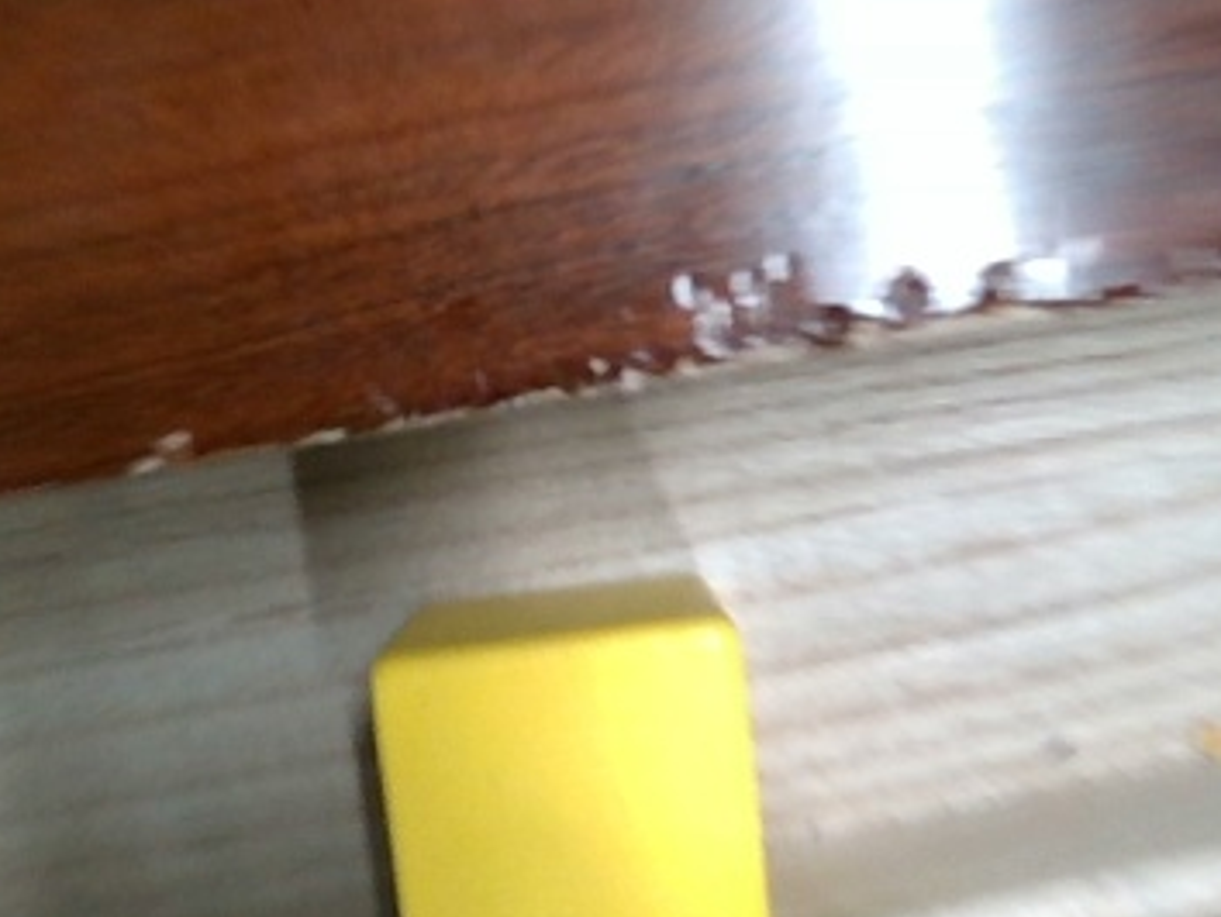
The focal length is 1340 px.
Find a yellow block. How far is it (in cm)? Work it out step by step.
Location: (563, 732)
Endpoints: (389, 816), (752, 774)
Span in pixels = √((752 - 389)² + (816 - 774)²) = 365 px
Actual span ≈ 4.9 cm
Distance = focal length × actual span / span in pixels = 1340 × 4.9 / 365 = 18.0 cm
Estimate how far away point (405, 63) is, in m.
0.13
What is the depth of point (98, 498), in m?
0.21
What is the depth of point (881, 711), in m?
0.23
